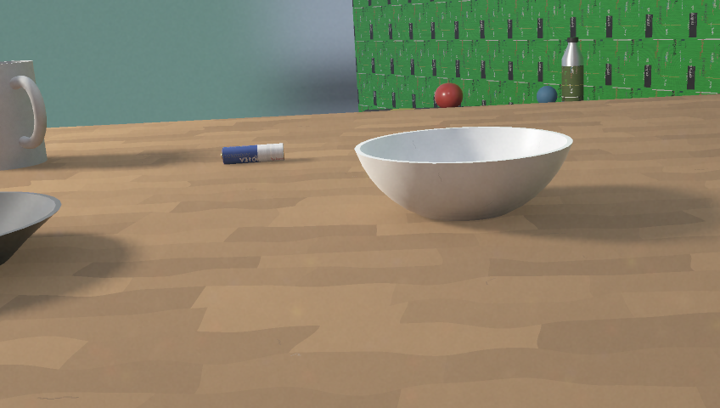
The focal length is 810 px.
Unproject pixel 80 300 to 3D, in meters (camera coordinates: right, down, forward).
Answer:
(-0.123, 0.042, 0.355)

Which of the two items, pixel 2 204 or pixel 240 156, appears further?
pixel 240 156

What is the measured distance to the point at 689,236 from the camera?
0.395 meters

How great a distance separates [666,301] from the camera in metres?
0.314

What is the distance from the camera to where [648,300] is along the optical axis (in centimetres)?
31.6

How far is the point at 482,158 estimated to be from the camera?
515 mm

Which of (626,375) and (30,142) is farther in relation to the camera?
(30,142)

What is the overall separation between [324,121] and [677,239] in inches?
21.57

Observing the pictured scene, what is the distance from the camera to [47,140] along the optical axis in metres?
0.875

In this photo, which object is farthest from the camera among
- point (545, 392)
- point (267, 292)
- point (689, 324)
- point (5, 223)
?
point (5, 223)

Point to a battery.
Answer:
(253, 154)

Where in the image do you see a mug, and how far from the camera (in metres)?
[20,116], 0.704 metres

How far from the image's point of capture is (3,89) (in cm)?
69.1

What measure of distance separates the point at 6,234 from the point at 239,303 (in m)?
0.126

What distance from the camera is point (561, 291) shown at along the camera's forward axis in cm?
33.1

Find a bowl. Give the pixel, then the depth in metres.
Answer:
(464, 180), 0.413 metres

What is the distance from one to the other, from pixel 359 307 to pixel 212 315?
0.060 m

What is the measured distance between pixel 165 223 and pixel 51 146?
0.408 m

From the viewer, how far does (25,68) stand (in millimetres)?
706

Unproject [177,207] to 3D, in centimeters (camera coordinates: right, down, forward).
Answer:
(-11.8, 0.2, 52.2)
